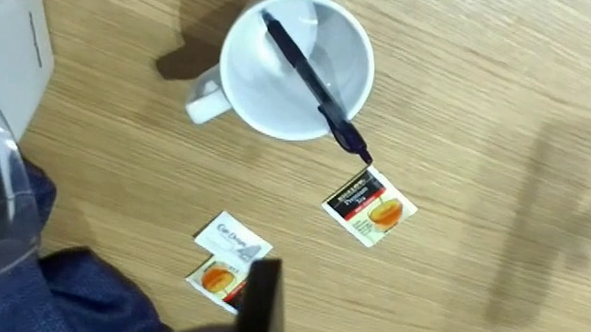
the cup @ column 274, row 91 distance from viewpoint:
45.2cm
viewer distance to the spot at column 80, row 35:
48.5cm
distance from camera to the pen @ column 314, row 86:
43.3cm
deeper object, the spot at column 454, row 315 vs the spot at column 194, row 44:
the spot at column 454, row 315
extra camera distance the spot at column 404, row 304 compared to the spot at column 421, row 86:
11.1cm
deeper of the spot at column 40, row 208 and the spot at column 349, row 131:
the spot at column 40, row 208
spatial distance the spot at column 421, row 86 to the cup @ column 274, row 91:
12.7cm
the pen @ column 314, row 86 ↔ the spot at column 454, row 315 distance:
31.5cm
